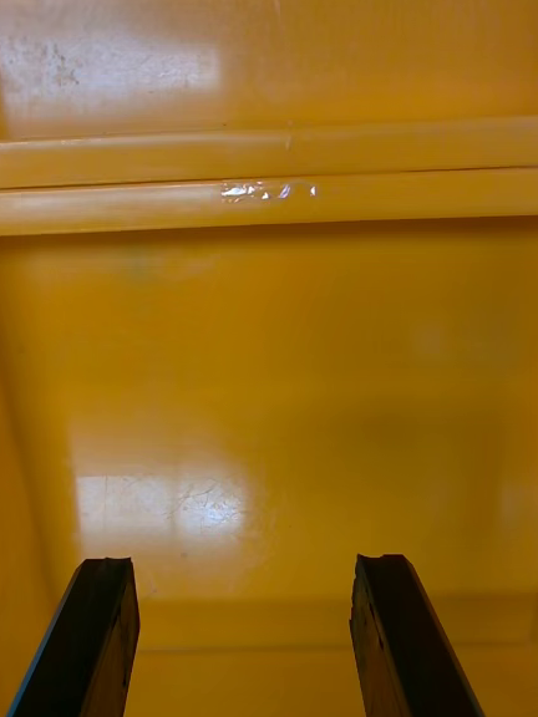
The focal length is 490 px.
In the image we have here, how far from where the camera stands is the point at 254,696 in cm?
30.7

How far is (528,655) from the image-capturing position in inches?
12.25

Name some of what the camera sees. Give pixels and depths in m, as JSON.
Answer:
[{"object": "yellow bin", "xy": [262, 366], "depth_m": 0.248}]

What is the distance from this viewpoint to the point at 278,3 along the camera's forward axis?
19.3cm

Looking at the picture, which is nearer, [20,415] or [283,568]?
[20,415]

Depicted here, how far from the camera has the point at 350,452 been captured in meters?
0.267

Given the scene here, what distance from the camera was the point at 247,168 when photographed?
15.7cm

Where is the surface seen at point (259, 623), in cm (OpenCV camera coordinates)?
(-0.6, 16.4, 30.7)

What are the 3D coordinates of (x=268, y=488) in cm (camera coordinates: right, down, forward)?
(-0.1, 7.2, 27.3)

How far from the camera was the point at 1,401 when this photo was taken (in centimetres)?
24.7

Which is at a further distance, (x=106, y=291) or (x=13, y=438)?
(x=13, y=438)

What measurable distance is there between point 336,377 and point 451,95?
0.137 m

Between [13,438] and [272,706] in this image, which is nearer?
[13,438]

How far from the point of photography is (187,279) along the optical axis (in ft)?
0.758

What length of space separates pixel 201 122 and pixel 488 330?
16.8cm

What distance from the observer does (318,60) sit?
0.201m

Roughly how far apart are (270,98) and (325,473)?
0.188 meters

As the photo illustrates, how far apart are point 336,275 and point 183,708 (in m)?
0.278
